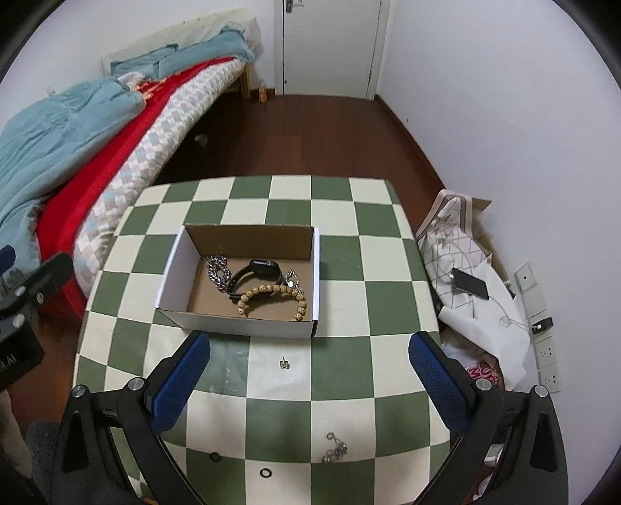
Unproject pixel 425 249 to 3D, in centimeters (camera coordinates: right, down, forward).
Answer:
(37.4, -4.7, 70.9)

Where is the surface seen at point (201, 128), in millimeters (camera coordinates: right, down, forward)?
(-801, -1010, 1444)

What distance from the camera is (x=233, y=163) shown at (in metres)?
1.187

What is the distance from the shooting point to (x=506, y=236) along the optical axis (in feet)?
2.133

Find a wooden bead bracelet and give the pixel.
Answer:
[272, 297]

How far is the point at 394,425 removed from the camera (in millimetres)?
228

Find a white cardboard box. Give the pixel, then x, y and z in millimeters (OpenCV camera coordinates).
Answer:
(241,327), at (-75, 70, 251)

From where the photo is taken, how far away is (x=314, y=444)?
0.711 feet

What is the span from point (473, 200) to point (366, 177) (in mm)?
623

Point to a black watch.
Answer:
[256,272]

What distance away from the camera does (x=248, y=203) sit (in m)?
0.405

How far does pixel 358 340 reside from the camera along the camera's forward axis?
0.942ft

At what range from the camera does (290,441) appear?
217 mm

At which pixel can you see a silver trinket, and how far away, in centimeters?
(335, 451), 21.2 centimeters

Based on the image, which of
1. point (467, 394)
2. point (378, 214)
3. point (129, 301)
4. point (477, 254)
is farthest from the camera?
point (477, 254)

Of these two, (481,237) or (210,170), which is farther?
(210,170)

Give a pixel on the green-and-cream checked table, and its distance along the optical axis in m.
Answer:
[342, 373], 0.264 m

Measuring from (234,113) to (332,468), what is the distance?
2.102 m

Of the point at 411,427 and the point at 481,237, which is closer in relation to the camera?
the point at 411,427

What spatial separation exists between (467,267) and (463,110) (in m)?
0.756

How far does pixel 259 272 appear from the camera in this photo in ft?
1.022

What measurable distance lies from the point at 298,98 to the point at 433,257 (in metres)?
1.880

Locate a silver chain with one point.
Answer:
(217, 272)
